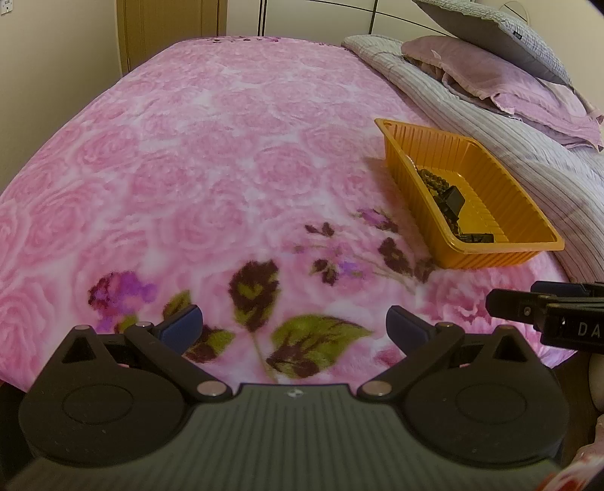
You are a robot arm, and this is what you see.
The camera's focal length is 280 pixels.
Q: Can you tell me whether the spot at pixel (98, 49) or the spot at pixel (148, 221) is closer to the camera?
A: the spot at pixel (148, 221)
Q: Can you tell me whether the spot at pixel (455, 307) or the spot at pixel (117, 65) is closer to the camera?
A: the spot at pixel (455, 307)
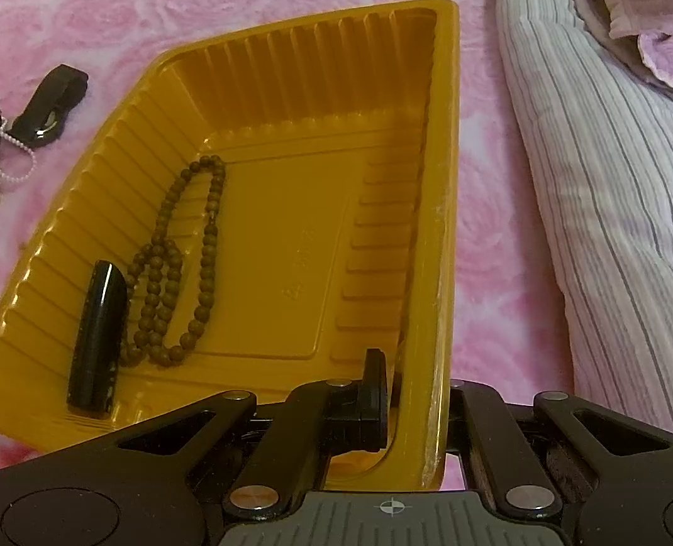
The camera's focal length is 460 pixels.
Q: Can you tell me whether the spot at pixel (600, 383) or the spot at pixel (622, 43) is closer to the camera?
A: the spot at pixel (600, 383)
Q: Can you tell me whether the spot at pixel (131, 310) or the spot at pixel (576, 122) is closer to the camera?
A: the spot at pixel (131, 310)
